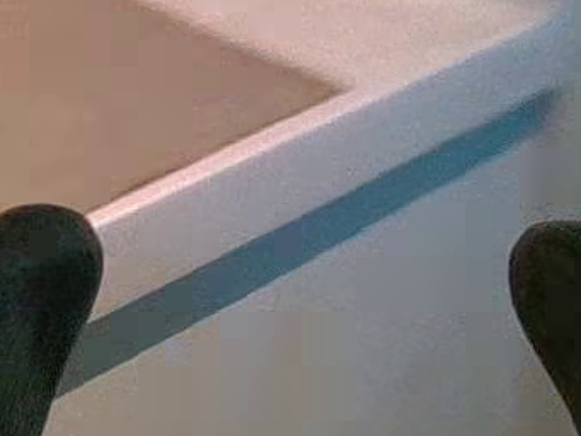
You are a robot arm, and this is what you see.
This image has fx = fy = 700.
So how far is the white counter at <350, 150> from pixel <34, 235> in cm? Don't guess: give "unknown" if it isn't shown.
=> Estimated: 16.6 centimetres.
